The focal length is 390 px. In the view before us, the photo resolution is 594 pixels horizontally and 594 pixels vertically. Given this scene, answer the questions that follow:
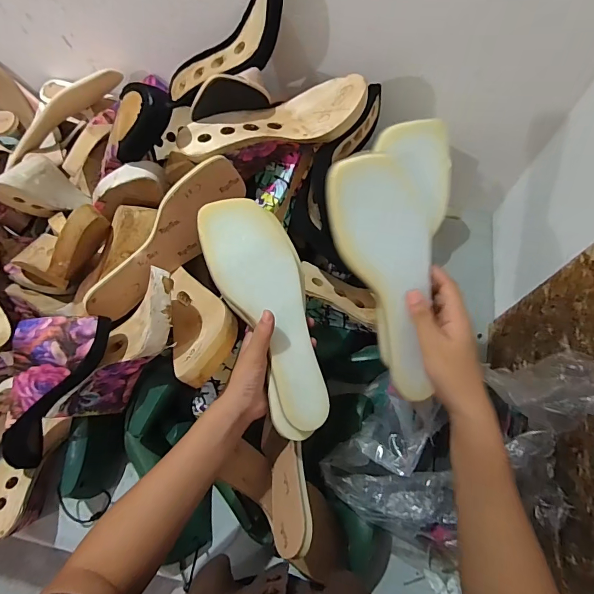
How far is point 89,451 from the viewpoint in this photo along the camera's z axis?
1.653 ft

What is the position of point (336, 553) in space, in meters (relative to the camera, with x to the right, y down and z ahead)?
(0.049, 0.321, 0.494)

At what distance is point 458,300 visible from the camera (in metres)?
0.371

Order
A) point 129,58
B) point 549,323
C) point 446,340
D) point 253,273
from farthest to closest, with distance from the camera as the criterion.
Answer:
point 129,58 → point 549,323 → point 253,273 → point 446,340

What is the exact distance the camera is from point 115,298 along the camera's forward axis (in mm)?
469

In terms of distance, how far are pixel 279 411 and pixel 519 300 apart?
411 millimetres

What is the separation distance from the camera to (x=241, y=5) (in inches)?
20.08

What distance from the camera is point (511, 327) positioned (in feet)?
1.959

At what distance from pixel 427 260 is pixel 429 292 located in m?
0.033

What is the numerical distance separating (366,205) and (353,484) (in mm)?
333

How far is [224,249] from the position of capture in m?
0.388

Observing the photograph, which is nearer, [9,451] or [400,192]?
[400,192]

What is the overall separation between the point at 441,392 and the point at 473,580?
0.532 feet

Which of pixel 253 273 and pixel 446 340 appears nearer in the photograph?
pixel 446 340

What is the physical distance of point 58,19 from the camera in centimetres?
58.4

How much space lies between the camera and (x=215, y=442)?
387mm

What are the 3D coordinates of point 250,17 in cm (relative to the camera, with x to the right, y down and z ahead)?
(-6.1, -36.4, 51.1)

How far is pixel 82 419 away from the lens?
499 millimetres

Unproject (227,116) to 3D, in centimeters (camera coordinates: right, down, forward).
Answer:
(-8.5, -21.8, 47.3)

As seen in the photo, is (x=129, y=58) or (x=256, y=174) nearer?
(x=256, y=174)

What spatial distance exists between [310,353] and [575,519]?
298 mm

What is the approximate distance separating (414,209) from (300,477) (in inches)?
11.75

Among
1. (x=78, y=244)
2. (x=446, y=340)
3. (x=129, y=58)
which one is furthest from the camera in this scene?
(x=129, y=58)
